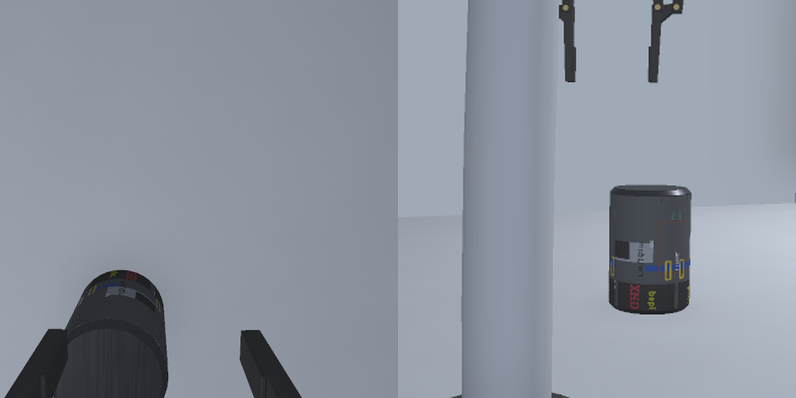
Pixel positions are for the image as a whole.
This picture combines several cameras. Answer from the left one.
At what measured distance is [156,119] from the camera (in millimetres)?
332

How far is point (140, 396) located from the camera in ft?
0.796

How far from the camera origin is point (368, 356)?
37.8 cm

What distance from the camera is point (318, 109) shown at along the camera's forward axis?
0.346m

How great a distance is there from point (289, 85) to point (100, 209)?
0.187 meters

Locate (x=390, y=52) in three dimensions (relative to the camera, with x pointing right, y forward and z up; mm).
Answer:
(154, 348, 119)

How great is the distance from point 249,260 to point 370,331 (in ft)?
0.414

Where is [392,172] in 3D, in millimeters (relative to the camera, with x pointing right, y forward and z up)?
(162, 360, 22)

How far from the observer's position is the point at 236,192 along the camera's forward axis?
1.138 feet

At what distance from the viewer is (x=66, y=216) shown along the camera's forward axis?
1.091ft

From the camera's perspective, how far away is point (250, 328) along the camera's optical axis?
1.191 ft

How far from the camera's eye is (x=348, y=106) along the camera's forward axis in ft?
1.145
